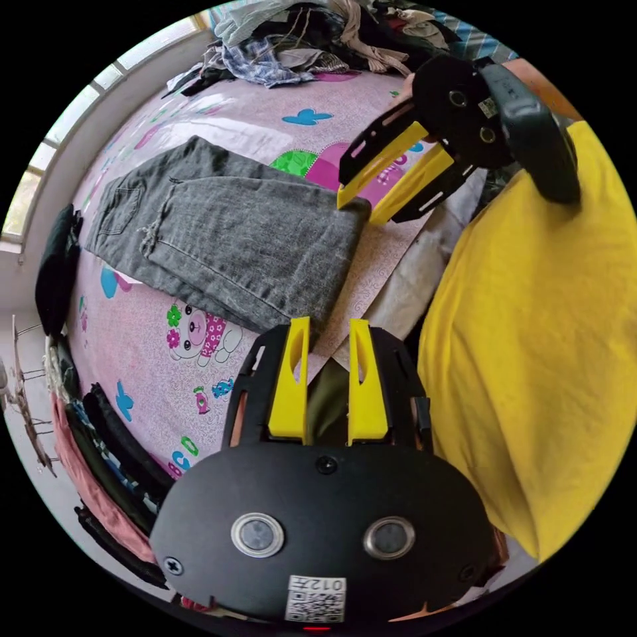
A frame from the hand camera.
Which one is deeper in the image, the surface at (286, 414) or the surface at (303, 312)?
The surface at (303, 312).
Estimate depth: the surface at (229, 247). Report lengths in inches. A rough figure will do.
Around 8 in.
Camera distance of the surface at (209, 213) in inches? A rough figure will do.
Around 8 in.
Say the depth of the surface at (320, 312). Report lengths in inches. A rough figure will do.
Around 8 in.
quick q: the surface at (288, 206) under 12 in from the cam?
Yes.
From where this photo was taken, how far away is the surface at (290, 166) in inches? A rough figure will do.
Around 9 in.
